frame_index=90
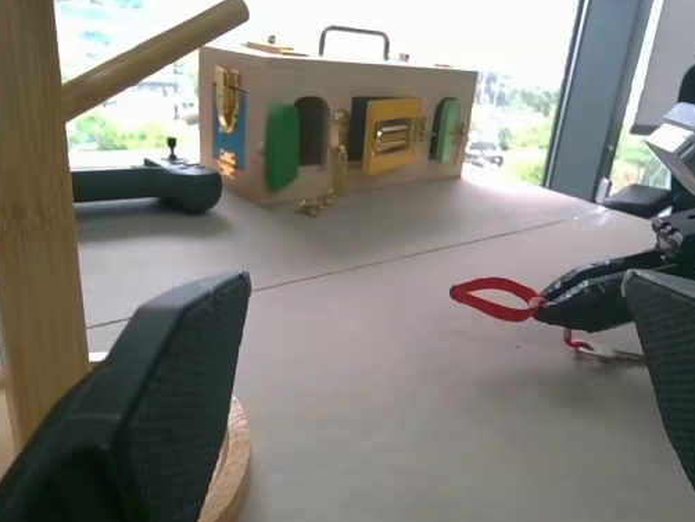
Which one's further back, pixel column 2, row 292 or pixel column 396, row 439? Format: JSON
{"value": "pixel column 396, row 439"}

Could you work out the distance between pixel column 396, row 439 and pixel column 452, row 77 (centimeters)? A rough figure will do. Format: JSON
{"value_cm": 48}

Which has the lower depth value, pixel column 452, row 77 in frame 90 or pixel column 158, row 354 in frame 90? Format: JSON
{"value": "pixel column 158, row 354 in frame 90"}

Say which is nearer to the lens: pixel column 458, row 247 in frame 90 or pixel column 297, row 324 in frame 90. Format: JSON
{"value": "pixel column 297, row 324 in frame 90"}

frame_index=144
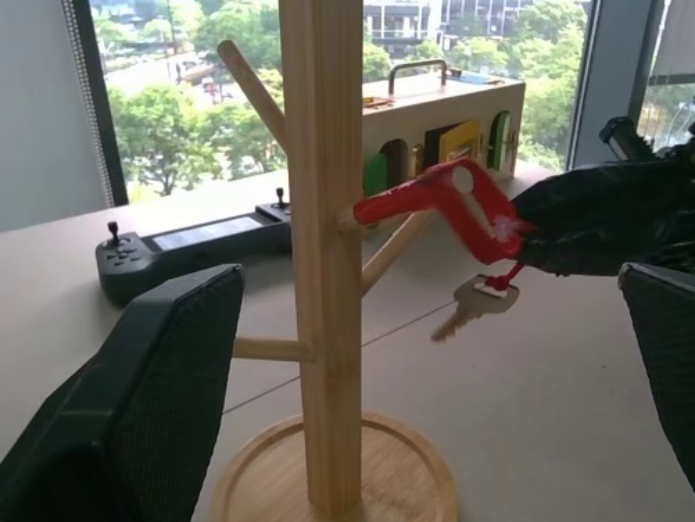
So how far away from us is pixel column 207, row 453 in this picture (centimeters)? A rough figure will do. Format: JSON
{"value_cm": 8}

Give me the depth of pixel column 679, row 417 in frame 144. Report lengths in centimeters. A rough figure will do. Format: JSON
{"value_cm": 8}

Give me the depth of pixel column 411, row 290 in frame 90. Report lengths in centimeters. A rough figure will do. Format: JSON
{"value_cm": 36}

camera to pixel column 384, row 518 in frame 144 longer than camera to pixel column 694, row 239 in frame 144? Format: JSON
{"value": true}

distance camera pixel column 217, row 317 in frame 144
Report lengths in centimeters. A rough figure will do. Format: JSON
{"value_cm": 9}

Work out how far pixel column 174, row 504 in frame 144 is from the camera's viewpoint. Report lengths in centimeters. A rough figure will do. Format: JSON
{"value_cm": 7}

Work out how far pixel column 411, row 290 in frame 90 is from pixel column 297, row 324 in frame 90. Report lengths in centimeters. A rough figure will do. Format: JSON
{"value_cm": 9}

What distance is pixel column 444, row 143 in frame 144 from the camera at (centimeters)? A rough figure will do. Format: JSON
{"value_cm": 63}

